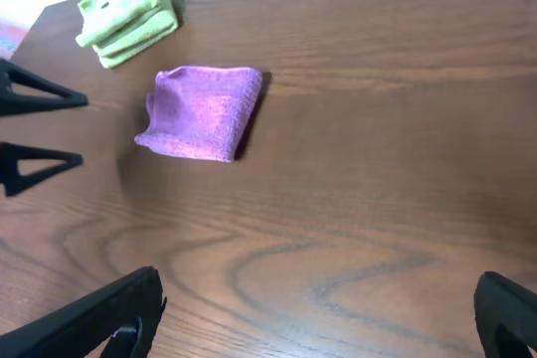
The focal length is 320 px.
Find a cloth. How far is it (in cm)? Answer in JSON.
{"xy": [202, 99], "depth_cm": 40.6}
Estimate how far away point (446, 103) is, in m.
0.323
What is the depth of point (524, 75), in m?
0.306
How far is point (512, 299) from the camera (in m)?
0.078
